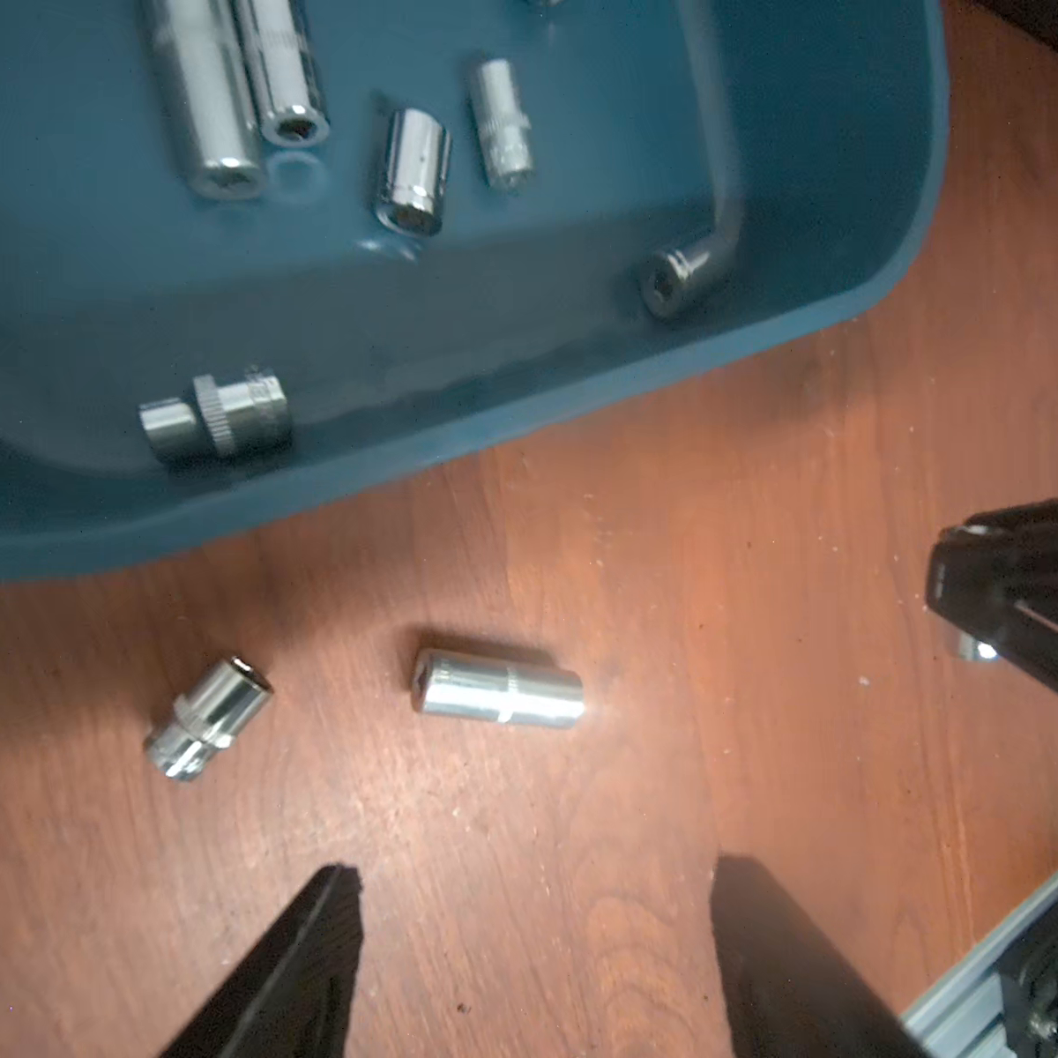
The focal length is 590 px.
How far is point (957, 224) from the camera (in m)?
0.255
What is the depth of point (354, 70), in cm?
14.9
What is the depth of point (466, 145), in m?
0.162
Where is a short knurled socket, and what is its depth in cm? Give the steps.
Location: (229, 696)
Edge pixels: (184, 694), (231, 744)
Size in pixels = sqrt((231 - 184)**2 + (744 - 694)**2) = 69 px
Actual size ~ 1.5 cm
Distance = focal length * actual size / size in pixels = 590 * 1.5 / 69 = 12.8 cm
